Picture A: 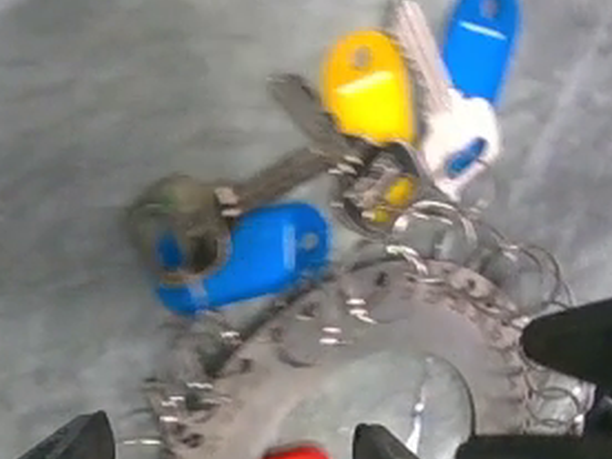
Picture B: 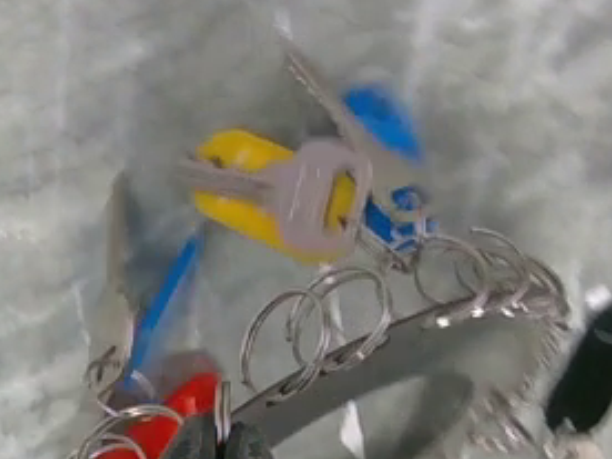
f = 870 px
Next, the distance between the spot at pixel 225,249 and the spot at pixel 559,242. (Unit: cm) 10.2 cm
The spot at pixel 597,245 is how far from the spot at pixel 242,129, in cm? 11.8 cm
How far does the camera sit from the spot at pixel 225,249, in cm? 22.9 cm
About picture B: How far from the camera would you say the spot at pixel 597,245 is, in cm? 26.7 cm
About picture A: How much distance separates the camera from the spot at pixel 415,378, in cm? 26.0 cm
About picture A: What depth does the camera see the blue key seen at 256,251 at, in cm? 21.3 cm
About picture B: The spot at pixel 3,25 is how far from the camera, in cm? 19.4 cm
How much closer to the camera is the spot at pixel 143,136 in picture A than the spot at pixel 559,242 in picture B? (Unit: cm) 7.0 cm
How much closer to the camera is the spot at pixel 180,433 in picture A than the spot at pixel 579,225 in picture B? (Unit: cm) 4.2 cm
